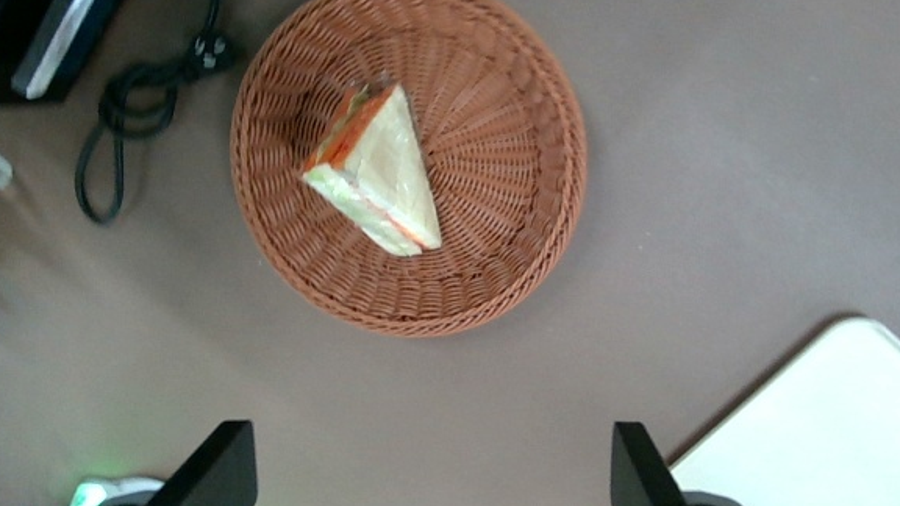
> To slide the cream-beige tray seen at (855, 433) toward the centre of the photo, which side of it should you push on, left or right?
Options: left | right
right
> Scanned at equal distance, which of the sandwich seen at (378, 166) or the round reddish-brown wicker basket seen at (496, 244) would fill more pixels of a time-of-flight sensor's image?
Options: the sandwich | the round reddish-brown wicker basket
the round reddish-brown wicker basket
